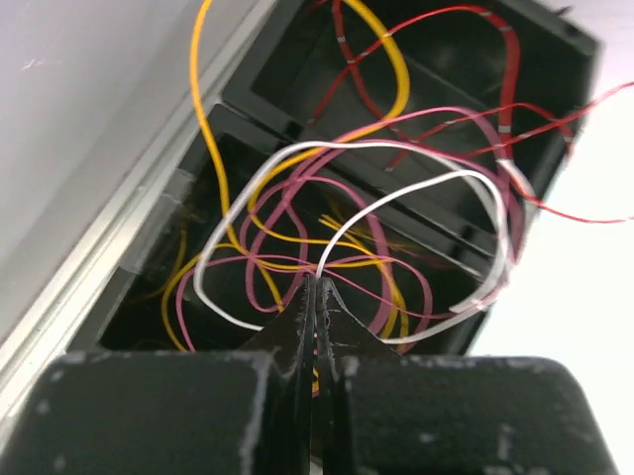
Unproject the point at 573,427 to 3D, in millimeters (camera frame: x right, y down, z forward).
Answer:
(20, 15, 31)

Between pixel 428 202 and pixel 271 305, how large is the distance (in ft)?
0.391

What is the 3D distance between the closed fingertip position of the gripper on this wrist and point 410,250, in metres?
0.068

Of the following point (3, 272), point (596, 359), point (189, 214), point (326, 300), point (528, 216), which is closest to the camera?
point (326, 300)

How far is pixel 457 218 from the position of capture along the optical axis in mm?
174

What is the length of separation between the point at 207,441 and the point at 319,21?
22.7 cm

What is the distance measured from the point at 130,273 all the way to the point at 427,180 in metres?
0.182

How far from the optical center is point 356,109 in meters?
0.247

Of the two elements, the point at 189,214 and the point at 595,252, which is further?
the point at 595,252

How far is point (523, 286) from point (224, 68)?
263mm

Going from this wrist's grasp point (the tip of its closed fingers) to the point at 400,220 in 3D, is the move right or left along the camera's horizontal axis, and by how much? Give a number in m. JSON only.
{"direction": "right", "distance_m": 0.038}

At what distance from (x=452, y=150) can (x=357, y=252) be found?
92 millimetres

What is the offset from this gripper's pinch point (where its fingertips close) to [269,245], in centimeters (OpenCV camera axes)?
(-2.9, -1.4, 8.8)

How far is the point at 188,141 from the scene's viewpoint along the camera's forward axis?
0.286 metres

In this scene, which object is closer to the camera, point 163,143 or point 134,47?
point 134,47

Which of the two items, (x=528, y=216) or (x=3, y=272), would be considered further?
(x=3, y=272)

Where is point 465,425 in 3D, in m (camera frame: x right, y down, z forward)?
(0.012, 0.015, 0.031)

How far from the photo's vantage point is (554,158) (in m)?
0.219

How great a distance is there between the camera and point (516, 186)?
193mm

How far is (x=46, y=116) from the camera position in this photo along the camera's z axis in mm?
175

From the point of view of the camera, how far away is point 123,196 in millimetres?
280

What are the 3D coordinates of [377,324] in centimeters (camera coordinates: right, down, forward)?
(3.6, 5.3, 24.4)

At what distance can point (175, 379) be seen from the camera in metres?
0.033

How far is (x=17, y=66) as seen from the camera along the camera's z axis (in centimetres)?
14.7

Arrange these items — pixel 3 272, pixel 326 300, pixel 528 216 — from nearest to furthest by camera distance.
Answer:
pixel 326 300 < pixel 528 216 < pixel 3 272

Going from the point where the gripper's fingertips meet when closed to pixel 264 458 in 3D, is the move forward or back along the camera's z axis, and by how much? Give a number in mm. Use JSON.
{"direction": "back", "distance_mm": 111}

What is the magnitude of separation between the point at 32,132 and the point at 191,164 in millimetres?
80
